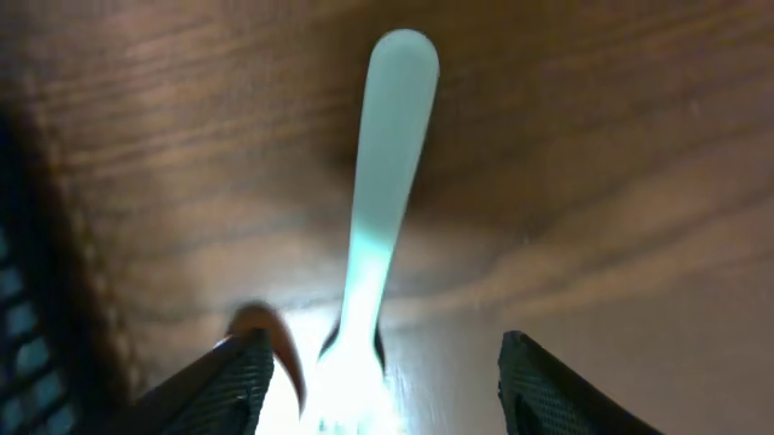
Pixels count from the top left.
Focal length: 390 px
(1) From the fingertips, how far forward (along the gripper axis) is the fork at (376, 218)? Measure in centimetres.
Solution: 5.2
